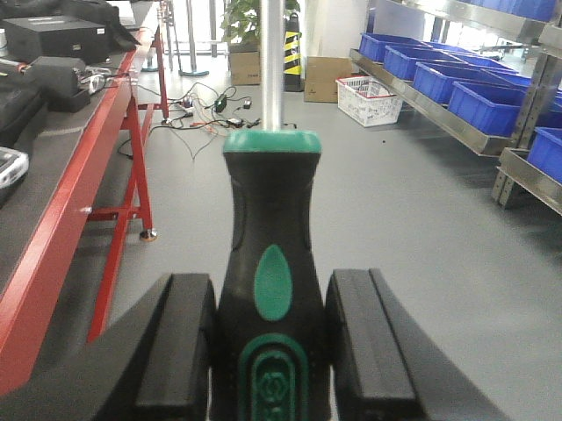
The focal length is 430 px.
In this photo, of point (165, 113) and point (542, 85), the one closer to the camera is point (542, 85).
The camera depth at point (515, 23) is 185 centimeters.
Along the camera's viewing axis, point (277, 331) is 10 centimeters out.
In this photo, of point (187, 158) and point (478, 132), the one closer to the camera is point (478, 132).
